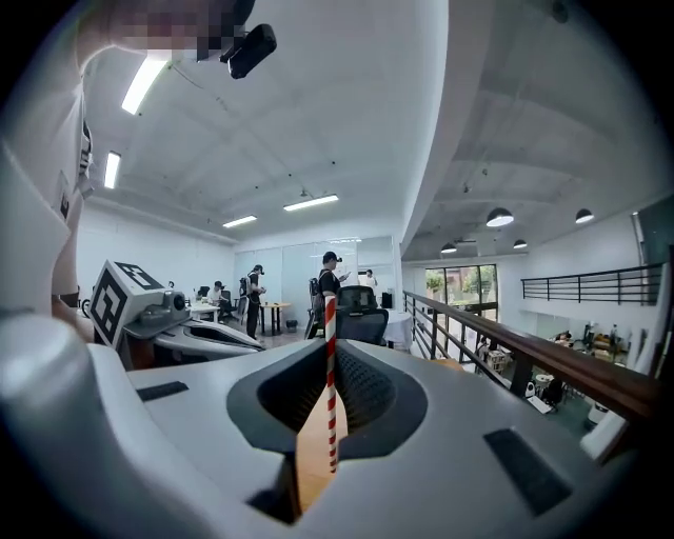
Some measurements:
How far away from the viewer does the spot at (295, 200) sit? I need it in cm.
413.8 centimeters

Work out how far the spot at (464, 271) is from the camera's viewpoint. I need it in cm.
514.3 centimeters

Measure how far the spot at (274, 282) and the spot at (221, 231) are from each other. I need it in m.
2.471 meters

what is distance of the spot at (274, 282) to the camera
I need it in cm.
442.2 centimeters

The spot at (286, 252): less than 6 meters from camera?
yes

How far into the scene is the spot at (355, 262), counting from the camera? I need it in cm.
378.0 centimeters

